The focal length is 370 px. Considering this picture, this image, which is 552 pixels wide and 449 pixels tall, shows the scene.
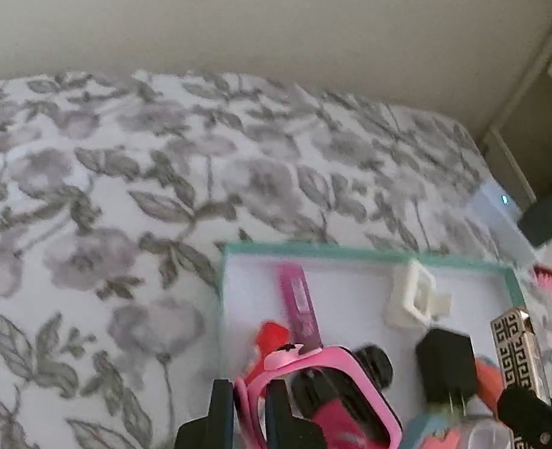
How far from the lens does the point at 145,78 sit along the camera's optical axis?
42.3 cm

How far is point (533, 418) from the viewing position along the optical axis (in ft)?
0.36

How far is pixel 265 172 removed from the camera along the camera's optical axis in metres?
0.34

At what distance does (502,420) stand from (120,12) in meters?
0.55

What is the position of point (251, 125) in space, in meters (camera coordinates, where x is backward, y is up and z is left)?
(-0.398, 0.110, 0.025)

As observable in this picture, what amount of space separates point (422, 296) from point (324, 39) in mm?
375

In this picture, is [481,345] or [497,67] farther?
[497,67]

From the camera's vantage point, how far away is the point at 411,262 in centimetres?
28.9

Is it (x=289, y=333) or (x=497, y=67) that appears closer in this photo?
(x=289, y=333)

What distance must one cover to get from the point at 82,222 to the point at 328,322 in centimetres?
21.6

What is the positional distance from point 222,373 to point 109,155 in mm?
218

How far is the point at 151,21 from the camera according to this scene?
419mm

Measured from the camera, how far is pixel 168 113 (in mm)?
386

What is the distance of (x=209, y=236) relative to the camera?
297 millimetres

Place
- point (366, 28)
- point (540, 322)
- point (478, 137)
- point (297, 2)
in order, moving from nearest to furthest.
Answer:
point (540, 322), point (297, 2), point (366, 28), point (478, 137)

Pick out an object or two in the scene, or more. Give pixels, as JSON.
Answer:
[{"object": "pink rubber smartwatch", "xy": [330, 407]}]

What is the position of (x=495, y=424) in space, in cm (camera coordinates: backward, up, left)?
(-21.5, -14.0, -17.2)

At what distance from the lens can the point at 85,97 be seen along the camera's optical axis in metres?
0.38
